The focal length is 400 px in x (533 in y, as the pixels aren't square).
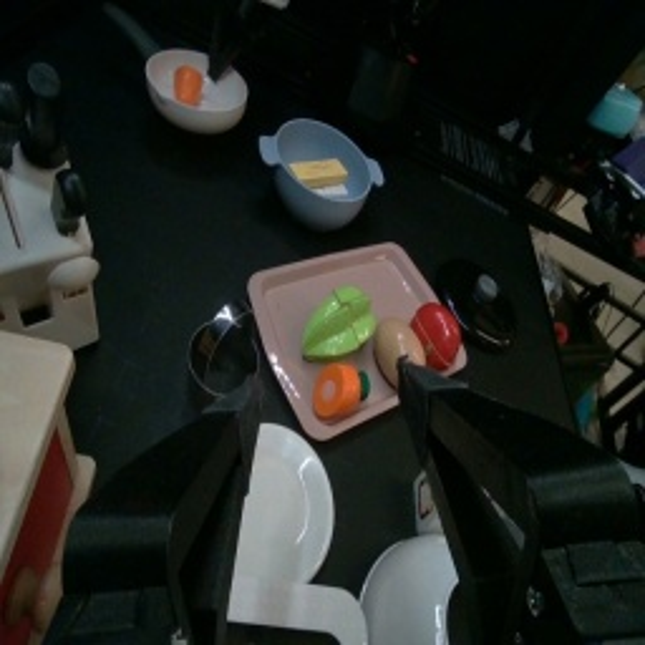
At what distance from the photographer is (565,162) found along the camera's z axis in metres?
0.832

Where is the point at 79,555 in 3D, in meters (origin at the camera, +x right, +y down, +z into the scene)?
(-0.036, 0.025, 0.057)

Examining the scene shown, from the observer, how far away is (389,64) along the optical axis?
65.8cm

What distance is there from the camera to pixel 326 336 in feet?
1.404

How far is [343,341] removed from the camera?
0.431 m

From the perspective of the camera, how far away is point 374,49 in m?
0.657

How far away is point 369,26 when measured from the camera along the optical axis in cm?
66.7

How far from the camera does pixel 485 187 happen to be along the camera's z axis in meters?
0.764

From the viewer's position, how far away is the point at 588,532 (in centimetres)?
5.9

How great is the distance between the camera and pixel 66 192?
27.4cm
